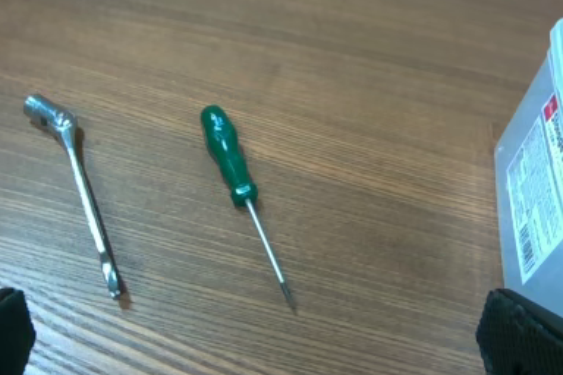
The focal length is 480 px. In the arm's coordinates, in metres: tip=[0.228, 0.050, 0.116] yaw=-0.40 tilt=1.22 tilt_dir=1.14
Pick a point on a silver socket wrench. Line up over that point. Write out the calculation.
Silver socket wrench: pixel (82, 197)
Where the gripper would land: below the picture
Gap right in the picture: about -0.084 m
Gap up in the picture: about 0.117 m
Picture right, in the arm's axes = (cos(yaw), sin(yaw)) = (cos(-0.40), sin(-0.40)) = (0.921, -0.389)
Picture up, in the arm's axes = (-sin(yaw), cos(yaw)) = (0.389, 0.921)
Move = gap right * picture right + gap up * picture up = -0.084 * (0.921, -0.389) + 0.117 * (0.389, 0.921) = (-0.032, 0.140) m
Target = tip + move = (0.228, 0.050) + (-0.032, 0.140) = (0.196, 0.190) m
Length of the move = sqrt((-0.032)^2 + 0.140^2) = 0.144 m
Lined up before moving (within 0.02 m)? 0.144 >= 0.02, so no
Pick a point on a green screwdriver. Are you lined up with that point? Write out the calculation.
Green screwdriver: pixel (242, 189)
Where the gripper would land: below the picture
Gap right in the picture: about 0.004 m
Gap up in the picture: about 0.124 m
Picture right, in the arm's axes = (cos(yaw), sin(yaw)) = (cos(-0.40), sin(-0.40)) = (0.921, -0.389)
Picture up, in the arm's axes = (-sin(yaw), cos(yaw)) = (0.389, 0.921)
Move = gap right * picture right + gap up * picture up = 0.004 * (0.921, -0.389) + 0.124 * (0.389, 0.921) = (0.052, 0.113) m
Target = tip + move = (0.228, 0.050) + (0.052, 0.113) = (0.280, 0.163) m
Length of the move = sqrt(0.052^2 + 0.113^2) = 0.124 m
Lined up (within 0.02 m)? 0.124 >= 0.02, so no
